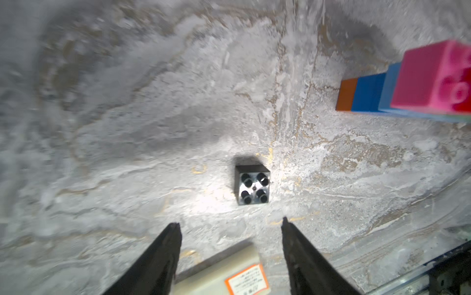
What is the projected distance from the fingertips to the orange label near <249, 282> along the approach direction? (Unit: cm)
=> About 2.9 centimeters.
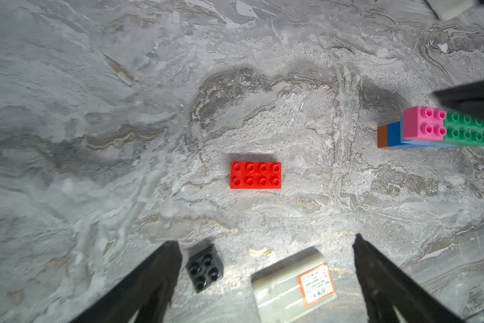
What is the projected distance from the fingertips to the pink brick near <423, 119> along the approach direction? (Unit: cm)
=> About 12.9 centimeters.
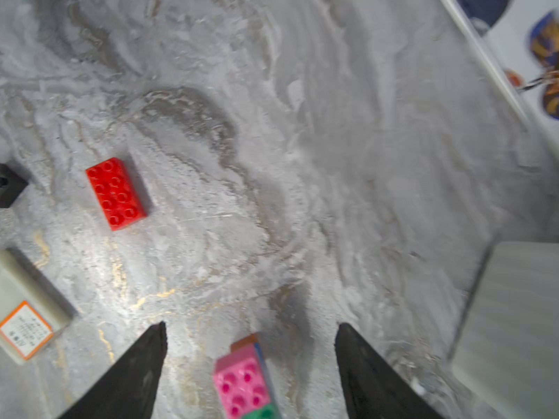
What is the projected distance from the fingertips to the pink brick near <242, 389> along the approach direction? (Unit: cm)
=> About 3.1 centimeters.
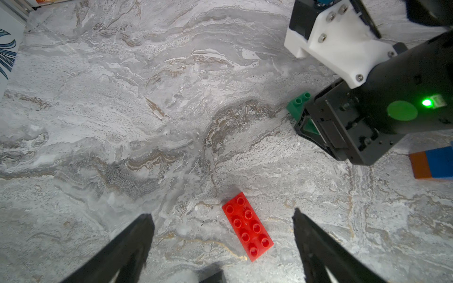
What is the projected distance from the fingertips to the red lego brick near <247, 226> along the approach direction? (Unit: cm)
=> About 5.9 centimeters.
